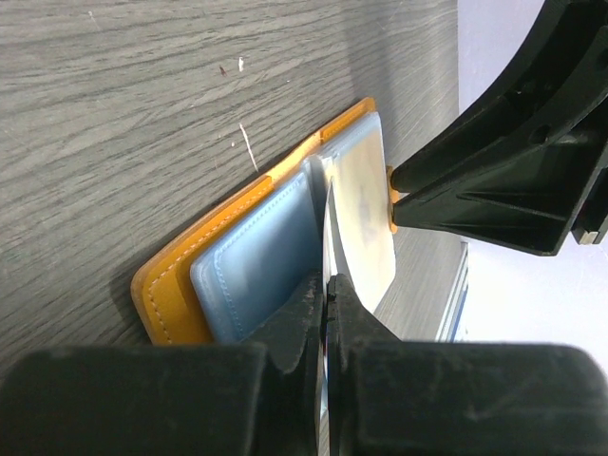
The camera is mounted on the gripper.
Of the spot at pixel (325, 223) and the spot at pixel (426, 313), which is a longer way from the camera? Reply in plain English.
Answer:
Looking at the spot at pixel (325, 223) and the spot at pixel (426, 313), the one further back is the spot at pixel (426, 313).
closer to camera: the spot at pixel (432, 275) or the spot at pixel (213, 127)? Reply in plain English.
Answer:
Of the two, the spot at pixel (432, 275) and the spot at pixel (213, 127), the one nearest the camera is the spot at pixel (213, 127).
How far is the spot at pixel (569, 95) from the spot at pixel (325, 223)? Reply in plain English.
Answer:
The vector from the spot at pixel (569, 95) to the spot at pixel (325, 223) has a length of 0.106 meters.
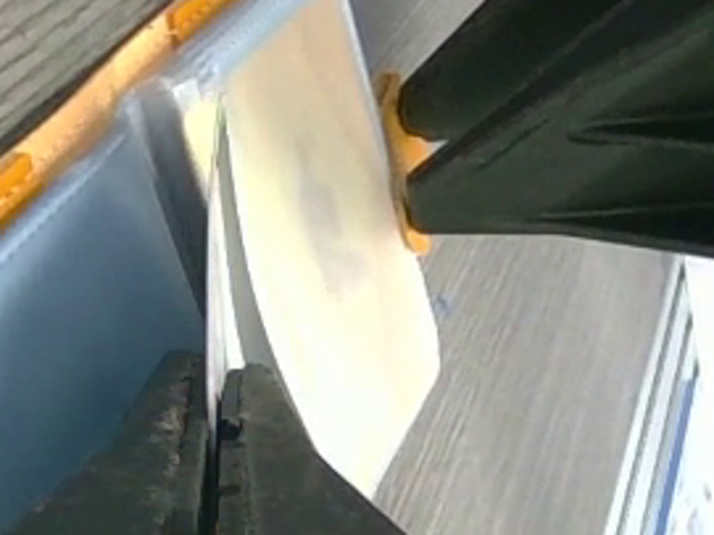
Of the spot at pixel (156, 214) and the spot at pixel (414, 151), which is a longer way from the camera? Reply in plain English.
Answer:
Looking at the spot at pixel (156, 214) and the spot at pixel (414, 151), the one further back is the spot at pixel (414, 151).
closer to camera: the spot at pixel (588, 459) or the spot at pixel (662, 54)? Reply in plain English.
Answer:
Of the two, the spot at pixel (588, 459) and the spot at pixel (662, 54), the one nearest the camera is the spot at pixel (662, 54).
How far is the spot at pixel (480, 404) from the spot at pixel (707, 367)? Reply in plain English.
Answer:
The vector from the spot at pixel (480, 404) to the spot at pixel (707, 367) has a length of 0.348 meters.
